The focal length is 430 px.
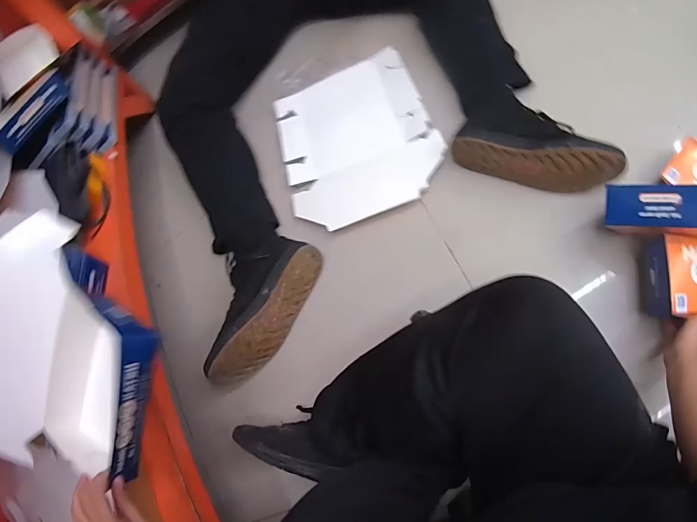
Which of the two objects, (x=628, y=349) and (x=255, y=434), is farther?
(x=255, y=434)

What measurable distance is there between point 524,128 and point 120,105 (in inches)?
34.02

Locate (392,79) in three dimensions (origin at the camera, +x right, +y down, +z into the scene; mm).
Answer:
(80, -364, 812)

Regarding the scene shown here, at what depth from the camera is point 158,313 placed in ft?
2.851

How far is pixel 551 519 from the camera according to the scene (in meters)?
0.330

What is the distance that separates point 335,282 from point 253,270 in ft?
0.457

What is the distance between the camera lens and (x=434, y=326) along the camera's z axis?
1.402ft

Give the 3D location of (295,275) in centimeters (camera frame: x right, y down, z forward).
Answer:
(-8.7, 2.3, 70.3)

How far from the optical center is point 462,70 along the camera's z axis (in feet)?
2.350

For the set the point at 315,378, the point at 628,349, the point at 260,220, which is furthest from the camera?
the point at 260,220

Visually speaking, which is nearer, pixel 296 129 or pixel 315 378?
pixel 315 378

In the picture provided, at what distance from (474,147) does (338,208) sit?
0.837ft

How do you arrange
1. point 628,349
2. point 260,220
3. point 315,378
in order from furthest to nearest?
point 260,220 > point 315,378 > point 628,349

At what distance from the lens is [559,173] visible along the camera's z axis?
600mm

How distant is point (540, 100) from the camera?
1473 mm

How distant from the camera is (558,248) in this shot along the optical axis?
2.020 ft

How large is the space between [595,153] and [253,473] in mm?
780

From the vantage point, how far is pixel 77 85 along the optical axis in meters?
0.709

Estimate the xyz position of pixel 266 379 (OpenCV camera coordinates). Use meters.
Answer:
(-0.146, 0.203, 0.718)

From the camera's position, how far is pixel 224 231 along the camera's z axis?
77.2 cm

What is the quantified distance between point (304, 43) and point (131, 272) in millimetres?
650

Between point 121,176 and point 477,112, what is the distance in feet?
2.253

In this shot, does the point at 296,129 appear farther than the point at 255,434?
Yes
